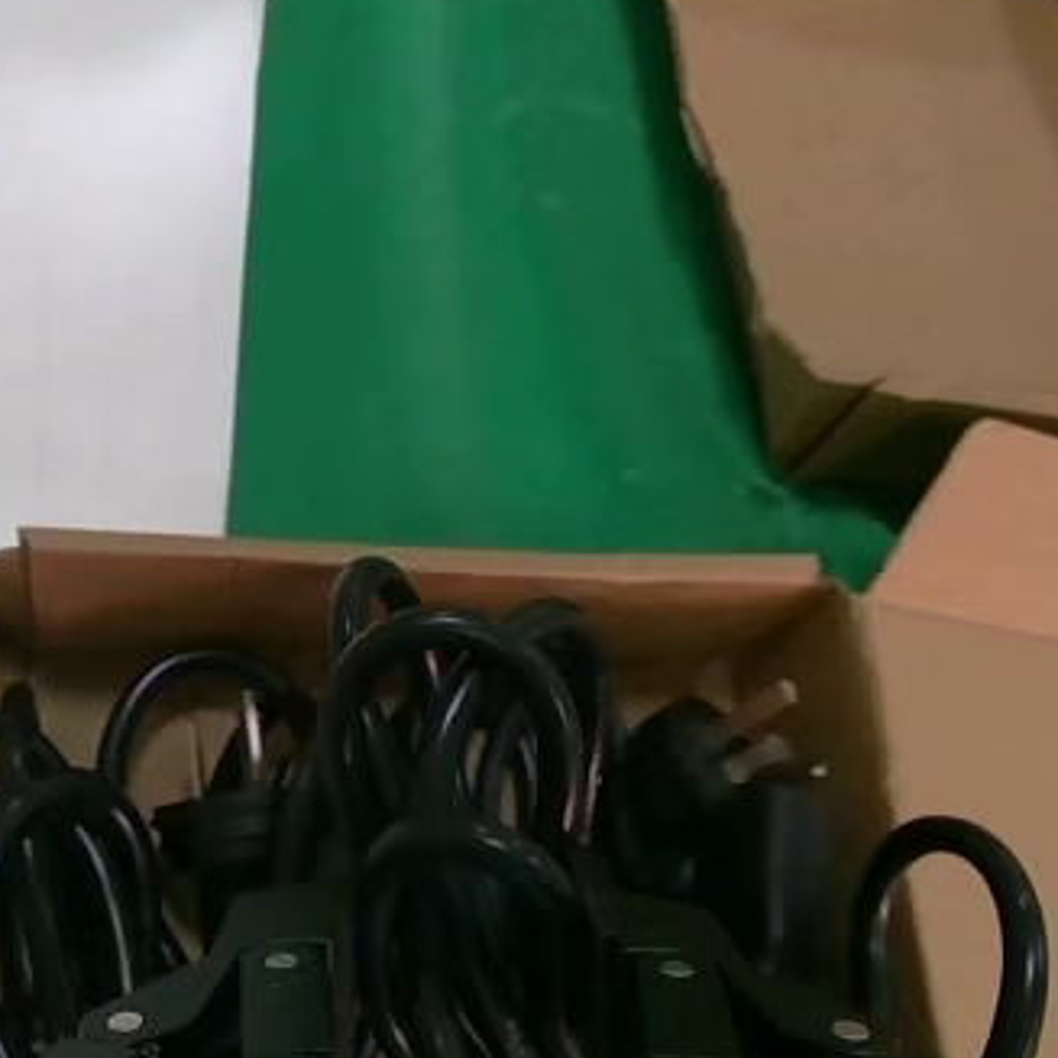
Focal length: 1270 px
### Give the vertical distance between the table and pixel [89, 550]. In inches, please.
2.5

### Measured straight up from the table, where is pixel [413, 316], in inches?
0.9

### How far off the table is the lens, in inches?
11.9

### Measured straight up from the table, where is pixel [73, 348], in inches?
0.0

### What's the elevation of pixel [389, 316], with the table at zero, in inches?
0.9

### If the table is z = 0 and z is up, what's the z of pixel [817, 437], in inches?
1.4

